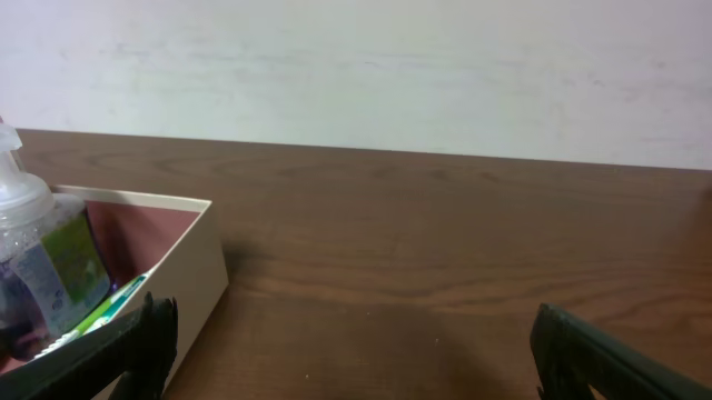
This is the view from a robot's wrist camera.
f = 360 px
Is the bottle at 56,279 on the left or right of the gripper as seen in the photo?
I'm going with left.
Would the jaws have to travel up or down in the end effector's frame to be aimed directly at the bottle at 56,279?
Shift down.
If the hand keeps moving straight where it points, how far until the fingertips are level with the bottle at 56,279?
Estimated 129 millimetres.
